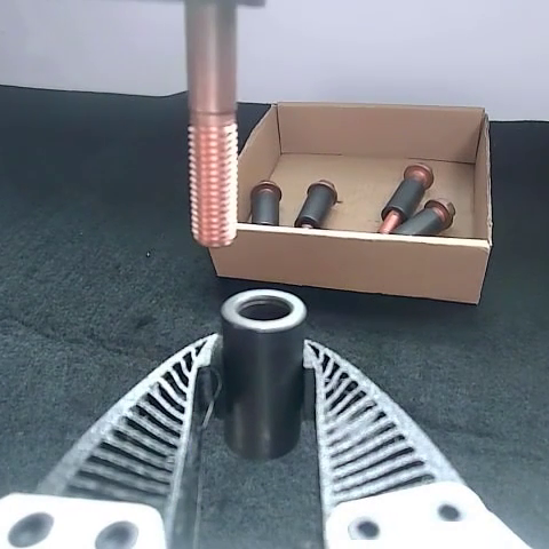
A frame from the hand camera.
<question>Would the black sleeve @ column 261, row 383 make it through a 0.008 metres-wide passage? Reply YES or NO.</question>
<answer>NO</answer>
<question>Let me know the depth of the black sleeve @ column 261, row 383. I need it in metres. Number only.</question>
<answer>0.117</answer>
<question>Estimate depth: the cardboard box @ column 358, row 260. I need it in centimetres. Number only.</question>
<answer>27.7</answer>
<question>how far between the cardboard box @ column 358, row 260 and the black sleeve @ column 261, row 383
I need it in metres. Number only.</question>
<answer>0.169</answer>
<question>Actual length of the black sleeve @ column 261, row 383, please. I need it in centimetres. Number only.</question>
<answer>4.0</answer>
